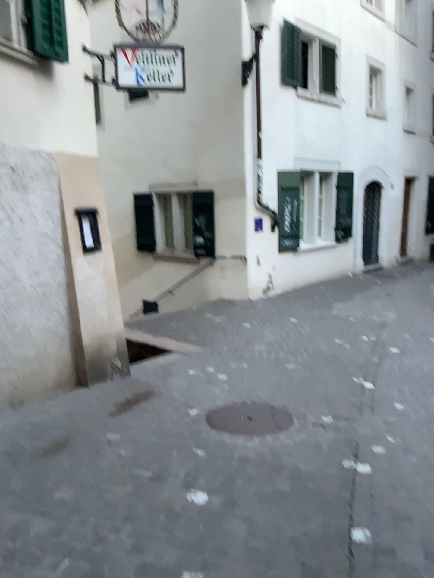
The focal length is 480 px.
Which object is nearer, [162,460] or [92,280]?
[162,460]

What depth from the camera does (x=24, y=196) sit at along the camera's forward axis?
3.88 metres

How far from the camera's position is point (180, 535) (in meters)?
2.24

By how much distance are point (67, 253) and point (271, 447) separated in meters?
2.53

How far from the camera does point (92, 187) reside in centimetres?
494

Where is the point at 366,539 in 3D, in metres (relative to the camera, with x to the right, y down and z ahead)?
(0.72, 1.23, 2.30)

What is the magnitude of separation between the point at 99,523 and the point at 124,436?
3.74ft

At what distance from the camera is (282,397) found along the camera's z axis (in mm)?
4453

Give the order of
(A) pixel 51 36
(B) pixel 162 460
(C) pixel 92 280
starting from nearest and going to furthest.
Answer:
(B) pixel 162 460, (A) pixel 51 36, (C) pixel 92 280

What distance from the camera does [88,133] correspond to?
4.92 metres

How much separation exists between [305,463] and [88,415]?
174cm

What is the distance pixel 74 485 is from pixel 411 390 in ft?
10.9

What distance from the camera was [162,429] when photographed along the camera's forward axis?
361 centimetres

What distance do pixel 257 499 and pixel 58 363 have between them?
96.7 inches

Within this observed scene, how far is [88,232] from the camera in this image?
4809 millimetres

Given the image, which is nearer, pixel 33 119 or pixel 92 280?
pixel 33 119

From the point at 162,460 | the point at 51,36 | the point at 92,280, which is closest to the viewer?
the point at 162,460

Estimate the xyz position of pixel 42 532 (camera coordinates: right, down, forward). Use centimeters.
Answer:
(-80, 116, 223)

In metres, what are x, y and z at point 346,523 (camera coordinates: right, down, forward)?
(0.65, 1.22, 2.42)

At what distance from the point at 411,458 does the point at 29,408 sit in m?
2.88

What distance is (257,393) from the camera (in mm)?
4590

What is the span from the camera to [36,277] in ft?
13.3
